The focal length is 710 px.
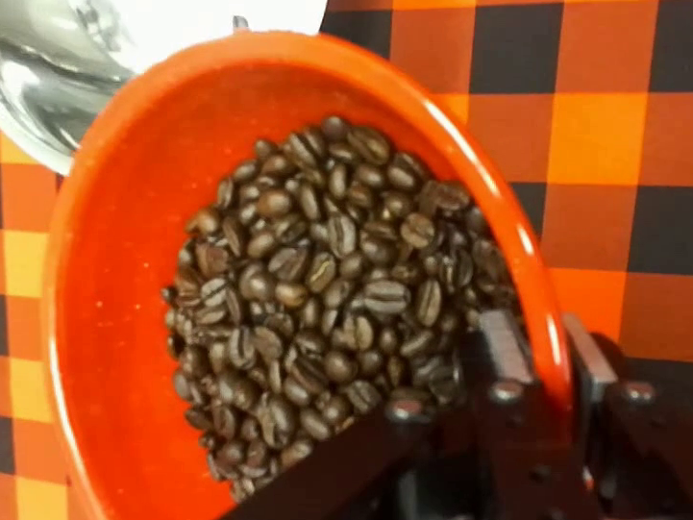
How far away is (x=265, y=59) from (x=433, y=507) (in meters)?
0.106

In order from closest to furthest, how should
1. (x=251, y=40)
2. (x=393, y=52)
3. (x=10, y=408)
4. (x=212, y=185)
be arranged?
1. (x=251, y=40)
2. (x=212, y=185)
3. (x=393, y=52)
4. (x=10, y=408)

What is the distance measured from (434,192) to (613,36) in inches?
7.24

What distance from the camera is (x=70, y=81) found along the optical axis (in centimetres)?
37.1

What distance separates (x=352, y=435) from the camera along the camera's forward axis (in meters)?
0.112

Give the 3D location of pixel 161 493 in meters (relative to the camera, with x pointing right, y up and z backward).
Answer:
(-0.054, -0.069, -0.210)

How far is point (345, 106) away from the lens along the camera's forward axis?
0.189 m

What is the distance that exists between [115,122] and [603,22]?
0.756 ft

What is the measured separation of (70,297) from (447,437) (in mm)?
132

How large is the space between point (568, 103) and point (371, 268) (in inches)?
7.18

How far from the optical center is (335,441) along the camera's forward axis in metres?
0.112

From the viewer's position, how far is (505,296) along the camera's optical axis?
0.574 feet

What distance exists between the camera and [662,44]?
308 mm

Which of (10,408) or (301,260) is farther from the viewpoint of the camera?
(10,408)

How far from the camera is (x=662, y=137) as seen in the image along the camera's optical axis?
0.313 m

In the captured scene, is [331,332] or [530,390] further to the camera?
[331,332]

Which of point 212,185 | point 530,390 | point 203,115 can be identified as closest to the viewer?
point 530,390

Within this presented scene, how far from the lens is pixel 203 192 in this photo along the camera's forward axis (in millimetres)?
218

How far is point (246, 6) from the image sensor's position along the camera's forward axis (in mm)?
368

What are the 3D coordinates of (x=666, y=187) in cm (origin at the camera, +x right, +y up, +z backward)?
(14.7, 3.3, -31.5)

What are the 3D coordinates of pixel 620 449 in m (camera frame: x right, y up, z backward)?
(0.047, -0.033, -0.117)

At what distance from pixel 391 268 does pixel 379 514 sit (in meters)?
0.089

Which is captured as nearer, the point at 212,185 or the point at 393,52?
the point at 212,185
